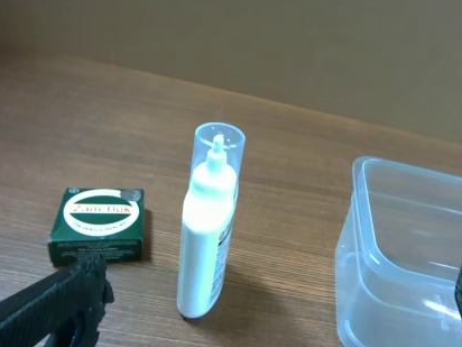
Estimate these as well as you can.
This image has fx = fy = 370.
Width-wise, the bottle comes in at 29 mm.
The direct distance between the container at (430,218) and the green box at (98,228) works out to 279 mm.
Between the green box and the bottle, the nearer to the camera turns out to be the bottle.
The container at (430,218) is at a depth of 329 mm.
